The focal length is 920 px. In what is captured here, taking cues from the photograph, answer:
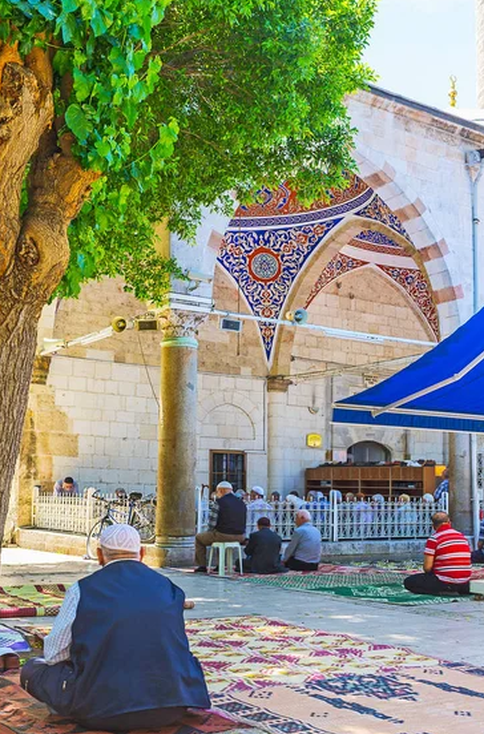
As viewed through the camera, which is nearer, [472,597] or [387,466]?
[472,597]

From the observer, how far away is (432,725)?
318 cm

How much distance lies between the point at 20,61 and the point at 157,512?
573cm

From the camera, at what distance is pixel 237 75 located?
618 cm

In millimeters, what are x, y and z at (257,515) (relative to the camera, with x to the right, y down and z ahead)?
(167, 1617, 9990)

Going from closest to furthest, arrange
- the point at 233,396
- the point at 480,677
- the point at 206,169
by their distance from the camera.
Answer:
1. the point at 480,677
2. the point at 206,169
3. the point at 233,396

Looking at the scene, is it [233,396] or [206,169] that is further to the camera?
[233,396]

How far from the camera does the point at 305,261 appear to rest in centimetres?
1387

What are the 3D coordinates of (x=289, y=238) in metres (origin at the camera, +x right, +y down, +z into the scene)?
(0.70, -1.90, 13.55)

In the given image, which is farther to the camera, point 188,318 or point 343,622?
point 188,318

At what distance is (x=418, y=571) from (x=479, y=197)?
16.9 feet

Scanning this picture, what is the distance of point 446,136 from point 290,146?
5.29m

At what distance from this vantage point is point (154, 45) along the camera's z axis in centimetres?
598

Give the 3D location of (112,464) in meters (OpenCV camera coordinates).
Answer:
(-1.88, 1.41, 13.25)

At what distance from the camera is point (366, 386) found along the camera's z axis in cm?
1608

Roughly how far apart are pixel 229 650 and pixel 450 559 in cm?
285

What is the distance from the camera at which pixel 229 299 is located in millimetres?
14259

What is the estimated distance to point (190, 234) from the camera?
786cm

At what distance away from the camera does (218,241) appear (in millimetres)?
9479

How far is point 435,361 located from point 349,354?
26.2ft

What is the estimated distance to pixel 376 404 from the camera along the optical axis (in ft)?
27.0

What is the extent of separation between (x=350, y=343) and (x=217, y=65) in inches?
407

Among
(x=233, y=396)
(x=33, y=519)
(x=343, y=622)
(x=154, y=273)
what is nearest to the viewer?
(x=343, y=622)
